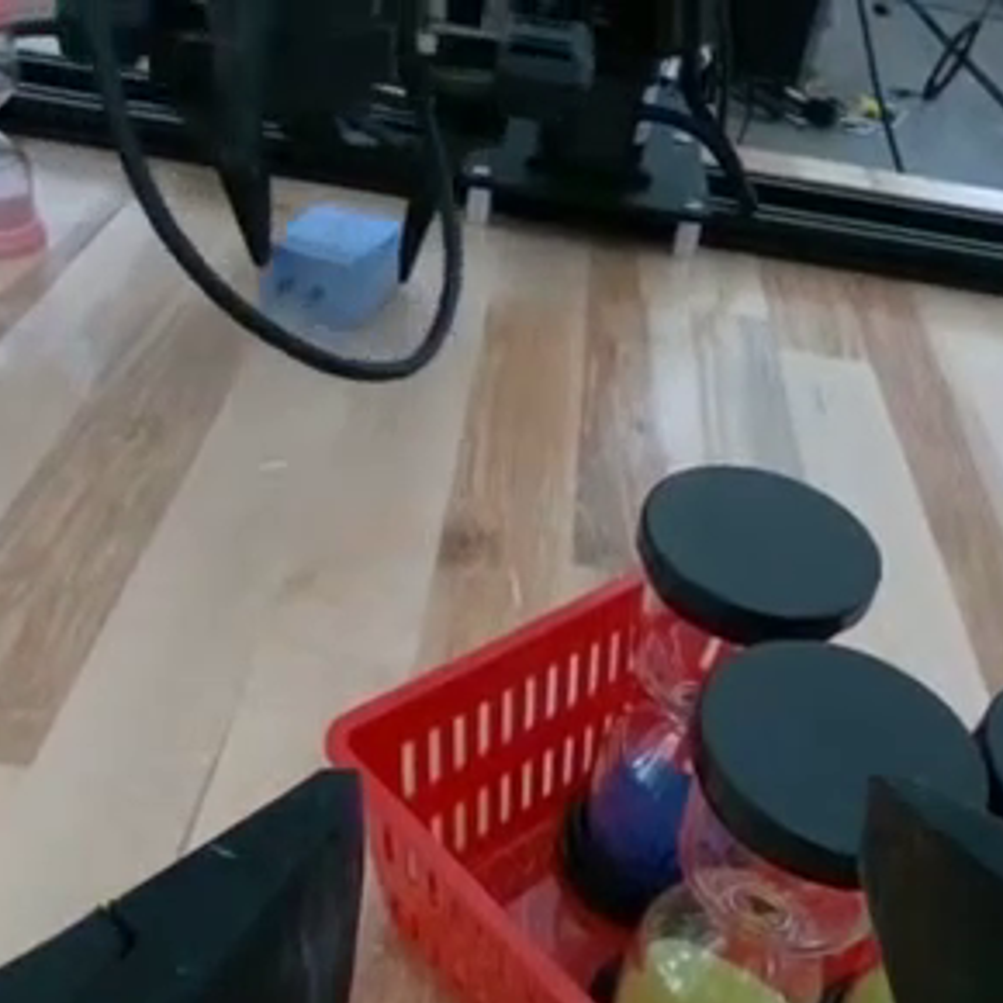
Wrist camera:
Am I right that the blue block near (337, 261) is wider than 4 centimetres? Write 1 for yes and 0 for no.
1
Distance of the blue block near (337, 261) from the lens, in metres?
0.449 metres.
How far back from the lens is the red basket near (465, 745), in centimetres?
25.1 centimetres.
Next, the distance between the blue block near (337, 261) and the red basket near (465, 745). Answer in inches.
10.6 inches.
